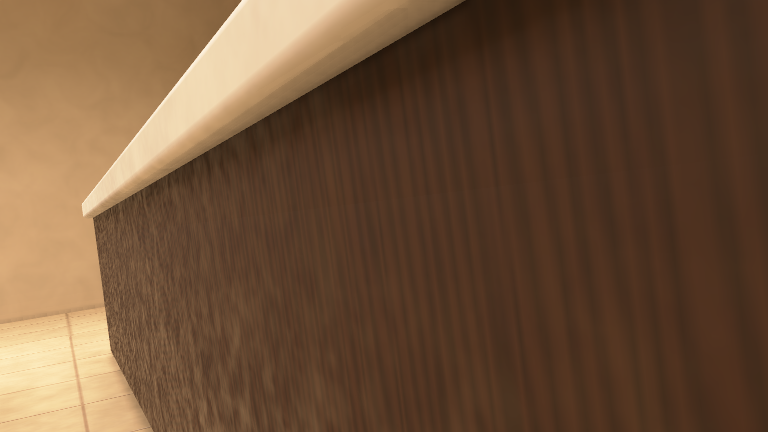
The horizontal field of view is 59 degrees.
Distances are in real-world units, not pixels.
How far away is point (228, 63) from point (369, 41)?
0.27 m

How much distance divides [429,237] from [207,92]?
426mm

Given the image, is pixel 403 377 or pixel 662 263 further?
pixel 403 377

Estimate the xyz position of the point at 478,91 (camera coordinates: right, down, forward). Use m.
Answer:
(0.055, -0.072, 0.392)

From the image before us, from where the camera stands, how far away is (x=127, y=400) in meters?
2.88

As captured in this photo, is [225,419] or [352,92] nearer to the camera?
[352,92]

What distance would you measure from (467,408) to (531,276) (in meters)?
0.12

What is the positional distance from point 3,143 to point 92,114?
84.0 centimetres

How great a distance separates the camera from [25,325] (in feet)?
19.68

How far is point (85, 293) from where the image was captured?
666.5 centimetres

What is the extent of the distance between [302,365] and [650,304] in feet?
1.69

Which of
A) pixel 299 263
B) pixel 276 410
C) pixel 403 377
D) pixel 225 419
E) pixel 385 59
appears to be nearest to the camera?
pixel 385 59

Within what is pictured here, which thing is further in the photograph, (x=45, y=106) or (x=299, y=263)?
(x=45, y=106)

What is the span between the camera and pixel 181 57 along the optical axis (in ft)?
23.45

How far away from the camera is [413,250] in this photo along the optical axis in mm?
486

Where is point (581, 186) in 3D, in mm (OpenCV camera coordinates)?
(95, -14, 326)

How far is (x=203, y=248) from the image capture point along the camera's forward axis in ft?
3.83

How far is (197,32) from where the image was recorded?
7229 mm

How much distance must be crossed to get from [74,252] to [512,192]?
699.6cm

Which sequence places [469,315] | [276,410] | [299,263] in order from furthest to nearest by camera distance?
[276,410] → [299,263] → [469,315]

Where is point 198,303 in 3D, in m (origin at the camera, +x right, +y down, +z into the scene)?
(-0.348, 0.164, 1.273)

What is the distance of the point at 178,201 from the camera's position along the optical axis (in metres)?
1.33

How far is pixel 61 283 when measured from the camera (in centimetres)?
657.5
